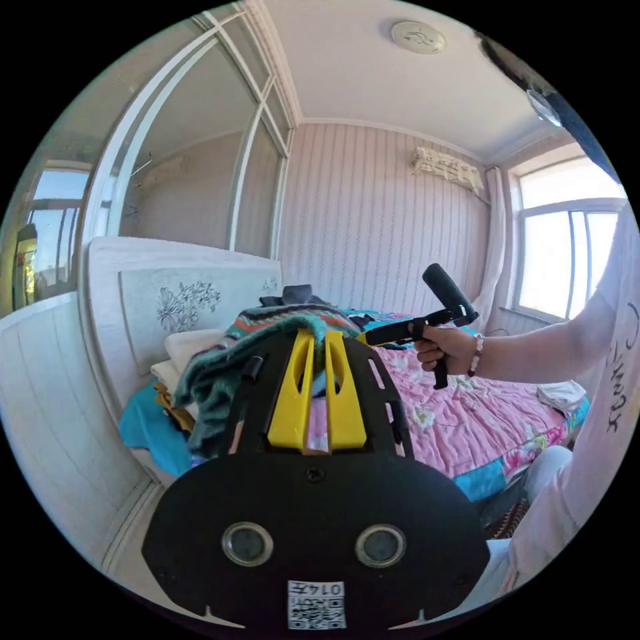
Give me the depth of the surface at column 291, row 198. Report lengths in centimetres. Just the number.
227.7
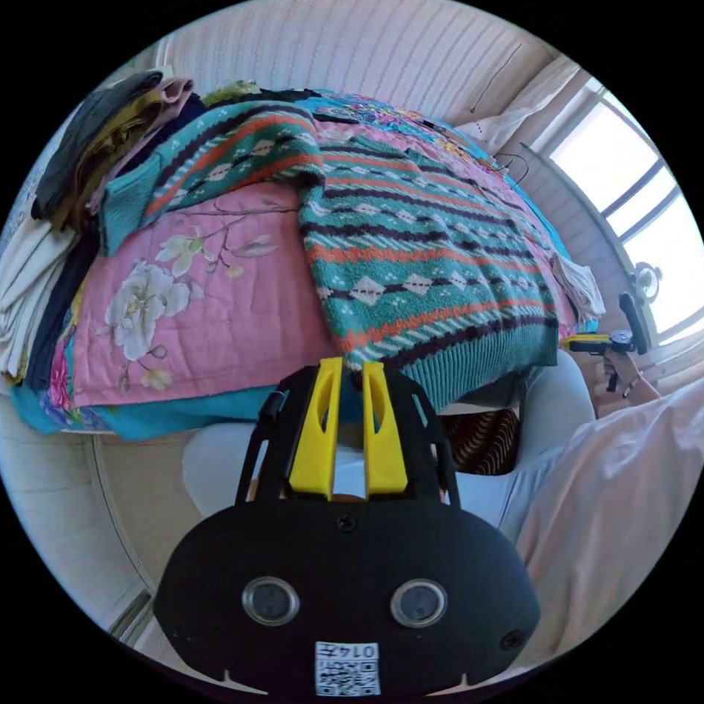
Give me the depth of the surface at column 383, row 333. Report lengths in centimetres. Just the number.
26.8
